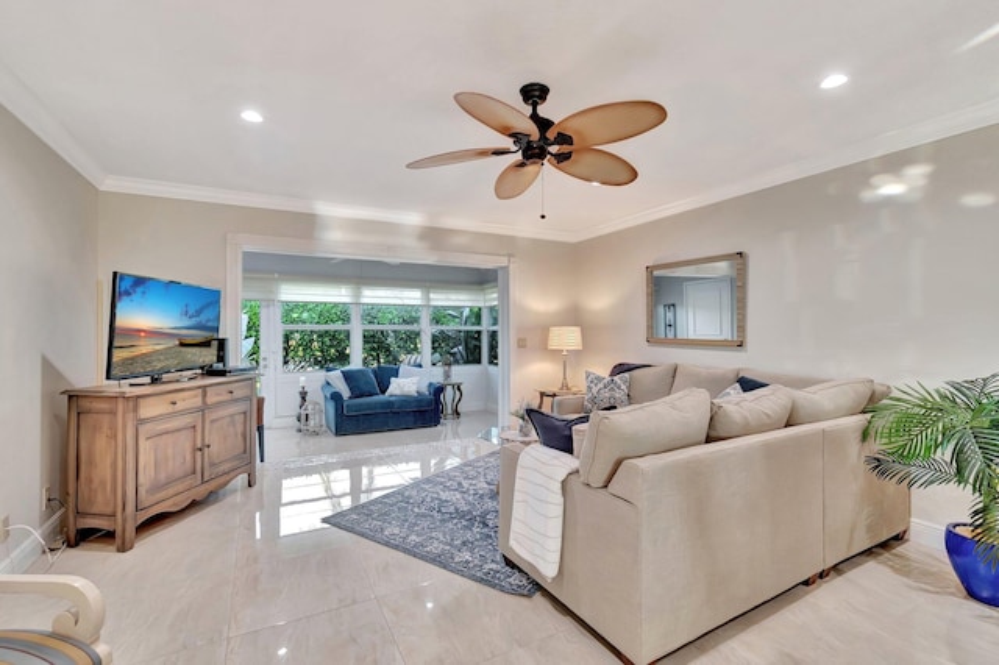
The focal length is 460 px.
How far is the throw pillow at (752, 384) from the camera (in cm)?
351.2
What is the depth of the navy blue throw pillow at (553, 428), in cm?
218.2
